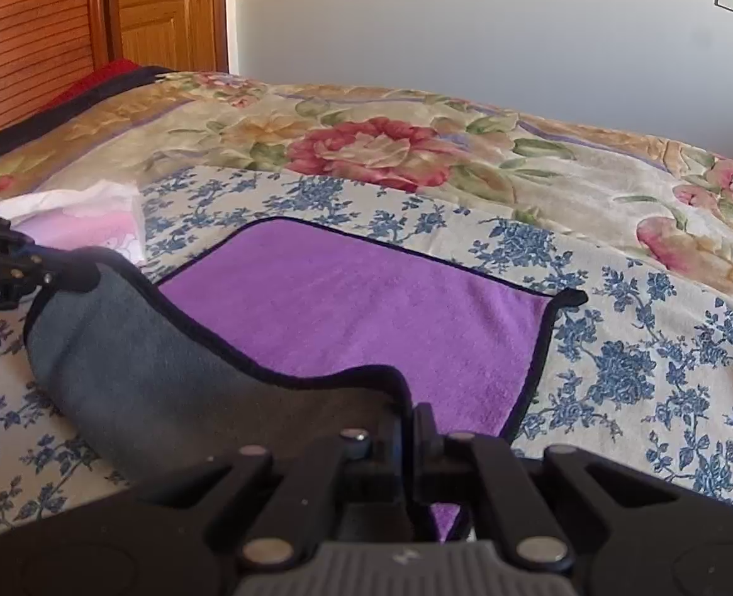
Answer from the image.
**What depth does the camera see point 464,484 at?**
Looks like 88 mm.

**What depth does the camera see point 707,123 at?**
Looks like 1111 mm.

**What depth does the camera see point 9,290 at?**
Looks like 177 mm.

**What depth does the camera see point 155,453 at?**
Looks like 192 mm.

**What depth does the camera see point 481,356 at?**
Looks like 286 mm.

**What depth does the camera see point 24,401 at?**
Looks like 248 mm.

